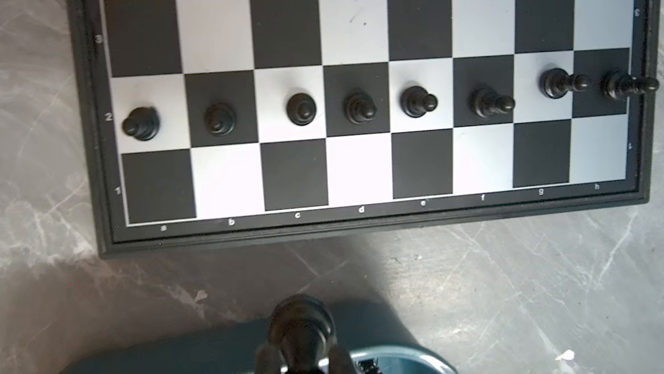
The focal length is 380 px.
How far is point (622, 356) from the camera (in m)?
0.267
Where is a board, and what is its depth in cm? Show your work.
Pixel: (362, 172)
Edge pixels: (72, 33), (655, 33)
Span in pixels = 655 - 72 = 583 px
Actual span ≈ 31.3 cm
Distance = focal length × actual span / span in pixels = 380 × 31.3 / 583 = 20.4 cm
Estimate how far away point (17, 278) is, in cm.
21.8
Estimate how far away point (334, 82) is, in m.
0.203
